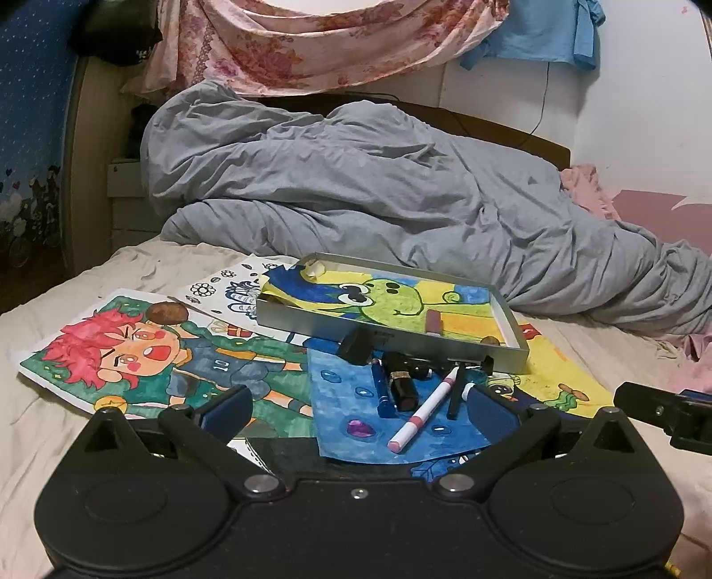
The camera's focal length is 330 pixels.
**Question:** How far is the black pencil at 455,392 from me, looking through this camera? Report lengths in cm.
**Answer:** Roughly 32.7 cm.

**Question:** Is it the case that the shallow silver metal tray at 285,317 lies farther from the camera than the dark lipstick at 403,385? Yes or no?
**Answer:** Yes.

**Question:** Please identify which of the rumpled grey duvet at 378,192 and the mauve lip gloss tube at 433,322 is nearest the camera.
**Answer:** The mauve lip gloss tube.

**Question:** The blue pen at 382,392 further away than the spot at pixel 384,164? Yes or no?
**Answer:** No.

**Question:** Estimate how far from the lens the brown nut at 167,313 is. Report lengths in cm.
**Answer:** Maybe 39.5 cm.

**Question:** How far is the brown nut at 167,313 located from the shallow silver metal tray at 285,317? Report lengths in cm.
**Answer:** Best guess: 16.7 cm.

